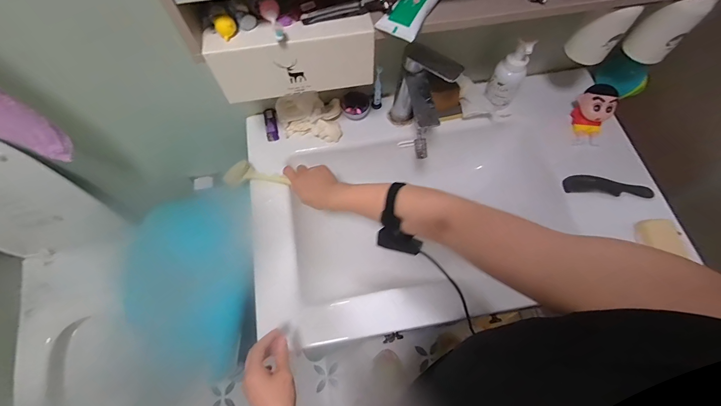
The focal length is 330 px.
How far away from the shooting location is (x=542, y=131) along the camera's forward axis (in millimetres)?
737

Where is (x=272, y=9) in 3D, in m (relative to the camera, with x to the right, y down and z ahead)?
(-0.118, -0.260, 0.447)

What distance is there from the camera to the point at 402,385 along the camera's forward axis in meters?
1.260

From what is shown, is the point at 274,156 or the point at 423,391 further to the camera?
the point at 274,156

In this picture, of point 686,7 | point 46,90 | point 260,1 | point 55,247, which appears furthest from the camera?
point 55,247

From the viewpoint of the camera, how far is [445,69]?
567mm

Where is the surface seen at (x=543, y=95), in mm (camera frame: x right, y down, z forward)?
(413, -243, 751)

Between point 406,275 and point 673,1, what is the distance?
63.6cm

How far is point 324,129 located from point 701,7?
2.096 ft

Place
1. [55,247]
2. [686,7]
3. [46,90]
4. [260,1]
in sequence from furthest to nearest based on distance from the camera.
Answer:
[55,247] → [46,90] → [686,7] → [260,1]

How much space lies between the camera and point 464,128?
0.735m

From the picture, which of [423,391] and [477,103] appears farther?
[477,103]

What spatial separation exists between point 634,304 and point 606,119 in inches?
24.02

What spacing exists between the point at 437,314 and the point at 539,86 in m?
0.559

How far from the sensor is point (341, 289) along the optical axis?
2.159ft

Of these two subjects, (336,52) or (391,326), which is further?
(391,326)

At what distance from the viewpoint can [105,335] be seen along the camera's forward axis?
3.575ft

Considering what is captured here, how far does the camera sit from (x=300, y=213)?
2.219ft

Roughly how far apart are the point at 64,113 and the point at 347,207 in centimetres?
62.2

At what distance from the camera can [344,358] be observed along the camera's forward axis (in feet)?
4.357

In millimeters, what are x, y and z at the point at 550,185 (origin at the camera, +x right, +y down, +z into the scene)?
(386, -35, 675)

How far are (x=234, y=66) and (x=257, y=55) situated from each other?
0.039m

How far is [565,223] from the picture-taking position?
0.670 m
